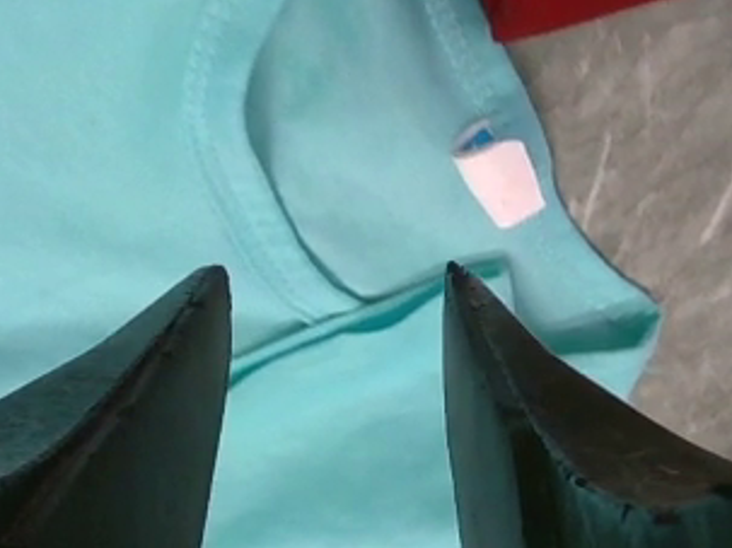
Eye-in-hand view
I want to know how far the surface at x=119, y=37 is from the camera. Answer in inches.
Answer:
About 7.9 in.
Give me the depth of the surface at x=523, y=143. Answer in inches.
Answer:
That's 9.6 in.
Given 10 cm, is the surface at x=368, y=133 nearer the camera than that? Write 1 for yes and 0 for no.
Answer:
0
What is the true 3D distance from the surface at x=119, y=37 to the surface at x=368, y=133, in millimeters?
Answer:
Around 64 mm, point to point.
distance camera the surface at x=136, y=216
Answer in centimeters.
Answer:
Roughly 23.3 cm.
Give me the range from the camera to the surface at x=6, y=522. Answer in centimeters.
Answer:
About 6.4 cm.
